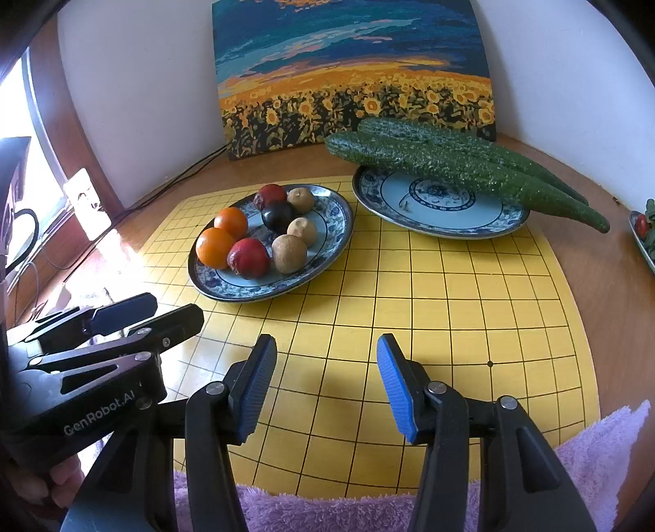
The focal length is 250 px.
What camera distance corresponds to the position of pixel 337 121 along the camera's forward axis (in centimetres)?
35.9

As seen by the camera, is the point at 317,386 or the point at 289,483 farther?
the point at 317,386

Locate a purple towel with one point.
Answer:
(593,450)

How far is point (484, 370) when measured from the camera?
11.2 centimetres

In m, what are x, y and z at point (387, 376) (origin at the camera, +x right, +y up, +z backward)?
(0.025, -0.042, -0.097)

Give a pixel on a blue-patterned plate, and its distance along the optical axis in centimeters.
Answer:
[331,245], 18.8 centimeters

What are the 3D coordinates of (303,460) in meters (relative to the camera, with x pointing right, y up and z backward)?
(-0.012, -0.092, -0.100)

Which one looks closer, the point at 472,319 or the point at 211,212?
the point at 472,319

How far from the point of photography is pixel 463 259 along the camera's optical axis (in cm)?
16.7

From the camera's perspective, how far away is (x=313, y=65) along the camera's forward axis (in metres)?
0.31

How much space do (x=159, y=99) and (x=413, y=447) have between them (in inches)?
25.50

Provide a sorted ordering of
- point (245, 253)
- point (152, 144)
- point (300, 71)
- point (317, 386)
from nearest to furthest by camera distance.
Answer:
1. point (317, 386)
2. point (245, 253)
3. point (300, 71)
4. point (152, 144)

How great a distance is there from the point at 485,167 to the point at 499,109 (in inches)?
13.36

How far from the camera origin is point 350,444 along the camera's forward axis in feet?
0.34

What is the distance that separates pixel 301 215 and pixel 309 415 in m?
0.17

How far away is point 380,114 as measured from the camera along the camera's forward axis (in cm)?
34.1

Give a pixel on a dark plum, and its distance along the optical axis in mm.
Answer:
[278,216], 201 mm

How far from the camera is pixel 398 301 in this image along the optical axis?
0.507 feet

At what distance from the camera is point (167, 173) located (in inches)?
17.74

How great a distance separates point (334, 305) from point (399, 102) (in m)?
0.36
